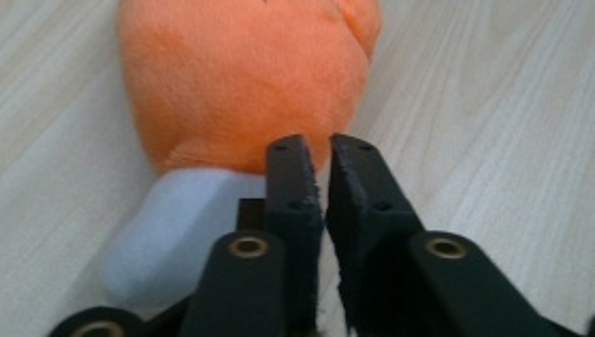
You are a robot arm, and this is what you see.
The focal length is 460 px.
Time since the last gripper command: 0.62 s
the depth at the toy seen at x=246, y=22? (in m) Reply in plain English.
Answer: Measured from the camera, the toy seen at x=246, y=22 is 0.12 meters away.
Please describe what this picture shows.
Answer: A black gripper is in front of a fuzzy orange plush toy with a pale, light-bluish part, lying on a light wood-grain surface.
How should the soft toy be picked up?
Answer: Squeeze it gently and lift slowly.
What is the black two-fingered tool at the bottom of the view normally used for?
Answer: It is used to grip and pick up objects.
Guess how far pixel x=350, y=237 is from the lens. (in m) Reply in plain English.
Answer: Pixel x=350, y=237 is at a depth of 0.08 meters.
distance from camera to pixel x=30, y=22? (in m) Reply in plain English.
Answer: The image puts pixel x=30, y=22 at a depth of 0.16 meters.
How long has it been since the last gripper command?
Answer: It has been 0.62 seconds since the last gripper command.
